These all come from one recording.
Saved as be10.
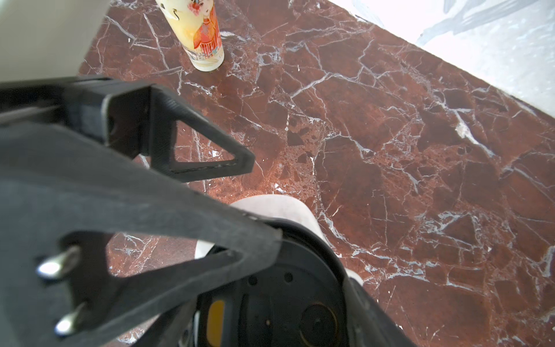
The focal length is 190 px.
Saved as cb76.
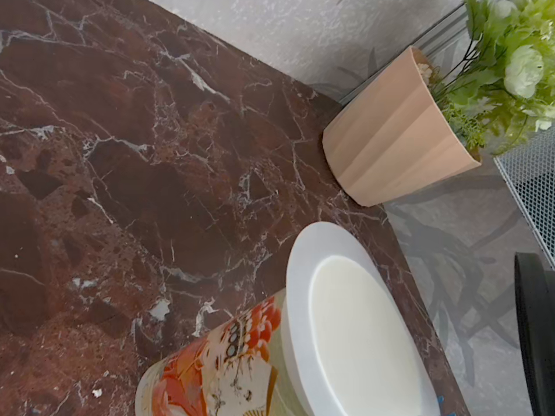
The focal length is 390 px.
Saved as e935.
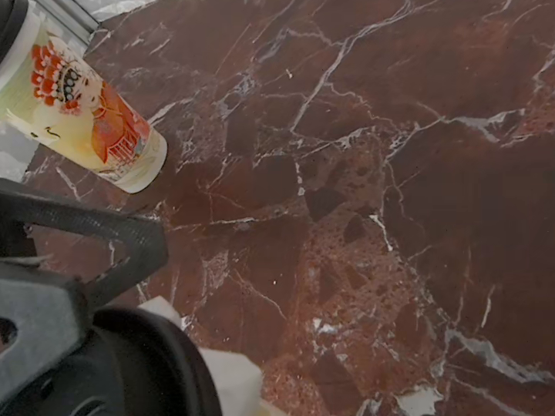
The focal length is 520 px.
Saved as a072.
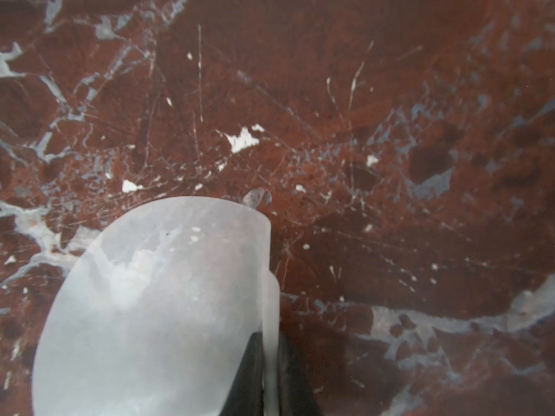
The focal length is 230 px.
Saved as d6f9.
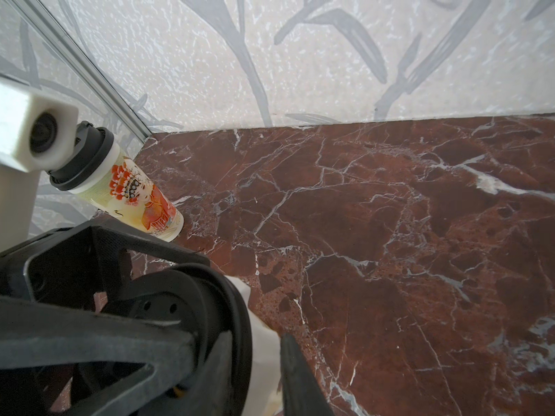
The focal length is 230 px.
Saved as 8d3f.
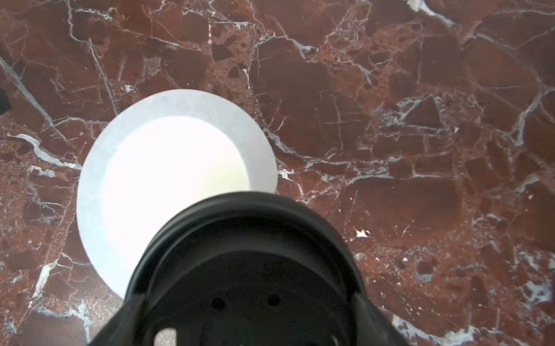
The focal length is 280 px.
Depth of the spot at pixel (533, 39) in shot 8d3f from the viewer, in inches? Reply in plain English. Estimated at 15.3 inches.
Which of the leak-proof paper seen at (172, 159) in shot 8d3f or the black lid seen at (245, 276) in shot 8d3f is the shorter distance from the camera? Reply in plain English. The black lid is the nearer one.
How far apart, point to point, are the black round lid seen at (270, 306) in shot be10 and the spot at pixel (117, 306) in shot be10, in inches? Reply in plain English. Around 2.3 inches, point to point.
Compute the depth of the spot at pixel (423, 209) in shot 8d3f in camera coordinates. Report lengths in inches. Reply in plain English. Approximately 13.8 inches.
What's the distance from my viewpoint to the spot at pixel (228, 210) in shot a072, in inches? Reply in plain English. Somewhere near 3.8 inches.
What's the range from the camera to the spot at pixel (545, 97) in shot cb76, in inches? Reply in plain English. It's about 23.1 inches away.
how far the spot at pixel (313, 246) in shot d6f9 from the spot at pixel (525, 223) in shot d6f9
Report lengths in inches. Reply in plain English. Around 8.1 inches, point to point.
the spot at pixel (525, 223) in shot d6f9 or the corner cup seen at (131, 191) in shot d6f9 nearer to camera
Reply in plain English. The spot at pixel (525, 223) in shot d6f9 is closer.
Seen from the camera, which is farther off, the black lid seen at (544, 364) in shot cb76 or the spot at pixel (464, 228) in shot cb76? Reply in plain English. The spot at pixel (464, 228) in shot cb76 is more distant.
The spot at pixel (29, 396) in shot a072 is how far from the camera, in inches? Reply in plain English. 3.9 inches or so.
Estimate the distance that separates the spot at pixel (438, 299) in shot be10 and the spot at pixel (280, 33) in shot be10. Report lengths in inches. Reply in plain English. Roughly 18.2 inches.
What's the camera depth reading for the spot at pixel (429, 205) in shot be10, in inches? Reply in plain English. 11.2 inches from the camera.
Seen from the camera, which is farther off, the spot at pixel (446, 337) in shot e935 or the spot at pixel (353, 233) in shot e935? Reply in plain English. The spot at pixel (353, 233) in shot e935 is further.
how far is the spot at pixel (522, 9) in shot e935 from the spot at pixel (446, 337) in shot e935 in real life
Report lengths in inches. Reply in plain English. Approximately 7.7 inches.
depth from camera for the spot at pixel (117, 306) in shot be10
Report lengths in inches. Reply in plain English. 2.5 inches.
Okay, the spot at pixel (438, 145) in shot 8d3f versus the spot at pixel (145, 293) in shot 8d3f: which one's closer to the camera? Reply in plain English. The spot at pixel (145, 293) in shot 8d3f is closest.
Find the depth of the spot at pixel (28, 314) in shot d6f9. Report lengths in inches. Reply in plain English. The depth is 2.7 inches.
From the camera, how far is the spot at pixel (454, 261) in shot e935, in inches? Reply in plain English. Its depth is about 11.1 inches.
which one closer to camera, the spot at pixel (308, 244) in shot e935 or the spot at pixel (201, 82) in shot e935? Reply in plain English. The spot at pixel (308, 244) in shot e935 is nearer.
